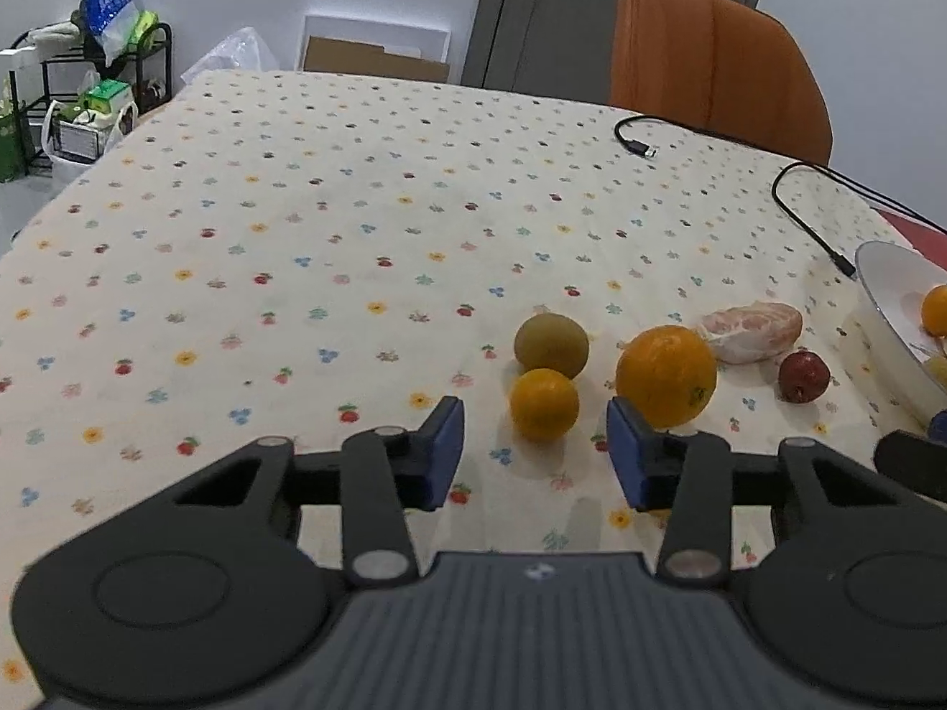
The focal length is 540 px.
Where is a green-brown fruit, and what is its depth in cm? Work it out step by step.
Pixel: (552, 345)
Endpoints: (515, 337), (589, 351)
Apparent size = √((589 − 515)² + (351 − 337)²) = 75 px
Physical size ≈ 2.9 cm
Distance = focal length × physical size ÷ apparent size = 540 × 2.9 ÷ 75 = 20.9 cm
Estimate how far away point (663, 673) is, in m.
0.042
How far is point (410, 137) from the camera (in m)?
0.354
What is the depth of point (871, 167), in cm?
110.3
